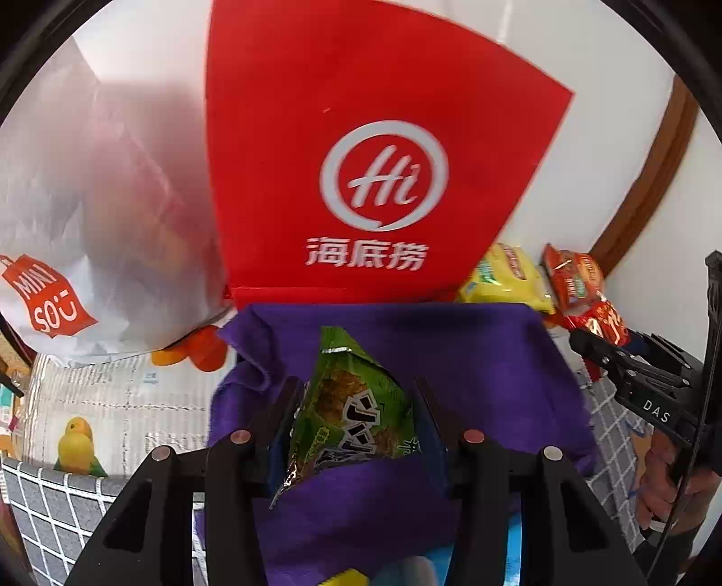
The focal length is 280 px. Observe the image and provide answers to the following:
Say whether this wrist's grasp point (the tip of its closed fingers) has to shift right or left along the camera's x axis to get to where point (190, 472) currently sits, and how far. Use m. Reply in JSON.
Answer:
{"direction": "left", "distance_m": 0.047}

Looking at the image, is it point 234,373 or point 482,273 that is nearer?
point 234,373

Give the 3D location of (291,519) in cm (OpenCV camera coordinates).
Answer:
(-4.2, 13.5, 14.1)

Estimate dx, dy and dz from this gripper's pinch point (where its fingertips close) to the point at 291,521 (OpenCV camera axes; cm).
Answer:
(-4.2, 10.1, 0.8)

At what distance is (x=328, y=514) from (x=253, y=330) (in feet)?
0.50

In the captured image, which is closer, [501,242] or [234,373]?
[234,373]

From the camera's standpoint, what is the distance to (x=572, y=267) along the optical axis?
1.250ft

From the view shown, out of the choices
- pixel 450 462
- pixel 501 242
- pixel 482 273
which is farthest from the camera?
pixel 501 242

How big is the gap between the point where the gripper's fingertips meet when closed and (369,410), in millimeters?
34

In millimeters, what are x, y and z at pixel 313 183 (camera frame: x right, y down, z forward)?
(-26, -81, 159)

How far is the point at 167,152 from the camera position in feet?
0.57

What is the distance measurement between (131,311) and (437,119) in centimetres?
24.6

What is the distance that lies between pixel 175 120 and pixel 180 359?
219mm

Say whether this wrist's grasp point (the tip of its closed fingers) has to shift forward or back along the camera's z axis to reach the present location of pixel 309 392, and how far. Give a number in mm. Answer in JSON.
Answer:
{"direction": "back", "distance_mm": 38}

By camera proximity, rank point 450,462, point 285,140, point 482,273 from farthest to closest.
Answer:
1. point 482,273
2. point 285,140
3. point 450,462

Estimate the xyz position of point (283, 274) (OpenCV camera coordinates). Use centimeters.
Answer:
(-5.9, -3.1, 21.8)

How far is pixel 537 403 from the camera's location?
240 mm

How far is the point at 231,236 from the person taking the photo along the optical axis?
7.00 inches

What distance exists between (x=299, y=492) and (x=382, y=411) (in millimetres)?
120

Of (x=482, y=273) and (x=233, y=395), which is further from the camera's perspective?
(x=482, y=273)

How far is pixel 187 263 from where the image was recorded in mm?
196

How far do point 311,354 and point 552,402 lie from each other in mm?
263

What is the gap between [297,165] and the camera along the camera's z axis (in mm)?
147

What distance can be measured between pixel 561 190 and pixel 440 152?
1.076ft

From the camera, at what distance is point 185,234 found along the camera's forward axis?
0.618ft

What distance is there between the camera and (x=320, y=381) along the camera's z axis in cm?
9.3

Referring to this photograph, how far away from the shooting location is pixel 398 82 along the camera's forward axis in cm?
11.0
